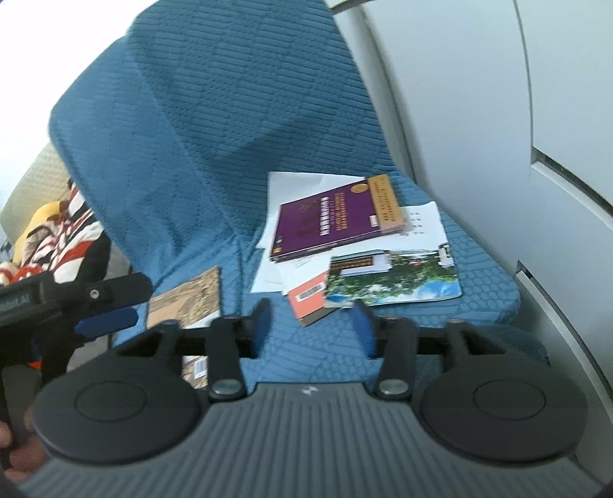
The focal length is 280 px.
Can you tell me whether the spot at pixel column 153, row 376 or the spot at pixel column 289, row 74 is closer to the camera? -> the spot at pixel column 153, row 376
Estimate how far from the lens the spot at pixel column 417, row 142 is. In cm, please. -> 54.2cm
Tell me the distance between the camera and the spot at pixel column 278, row 376. In cm, please. -> 31.4cm
